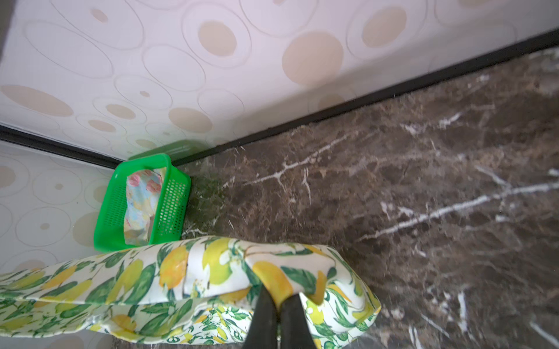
Q1. For pixel (x=112, y=105) and pixel (x=440, y=188), how much farther from the camera is the first? Give it in m.
A1. 0.173 m.

Q2. camera distance: pixel (x=214, y=185) less than pixel (x=100, y=186)? Yes or no?
A2. Yes.

Q3. Which of pixel (x=162, y=95) and pixel (x=180, y=119) is at the greater distance from the camera?
A3. Pixel (x=180, y=119).

Q4. I want to know how far pixel (x=193, y=129) is from the camera. Give it in m.
A4. 0.542 m.

Q5. How much is the distance from pixel (x=193, y=129) to pixel (x=440, y=188)? Give it in m.
A5. 0.552 m.

